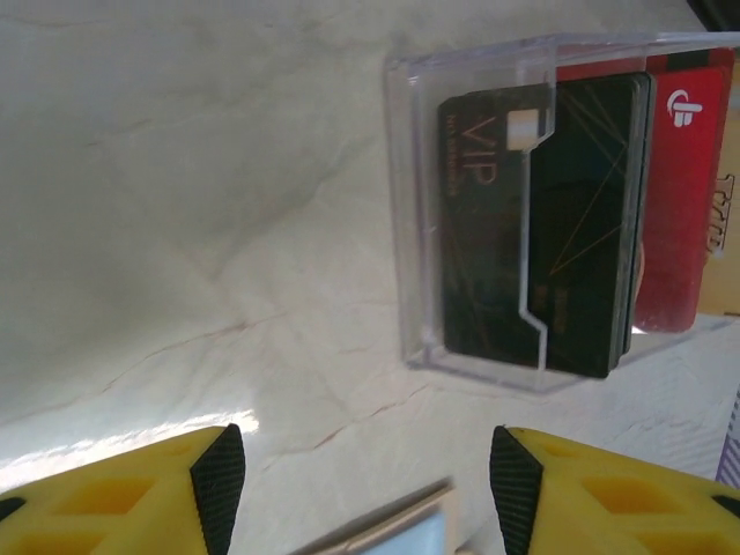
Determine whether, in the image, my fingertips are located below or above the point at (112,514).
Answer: In the image, the fingertips are above the point at (112,514).
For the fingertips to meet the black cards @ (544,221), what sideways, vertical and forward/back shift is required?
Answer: Roughly 5.3cm right, 2.9cm up and 6.0cm forward.
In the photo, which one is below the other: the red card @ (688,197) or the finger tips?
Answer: The finger tips appear below the red card @ (688,197) in the photo.
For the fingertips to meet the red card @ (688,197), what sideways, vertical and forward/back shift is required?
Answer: Roughly 10.3cm right, 3.3cm up and 7.2cm forward.
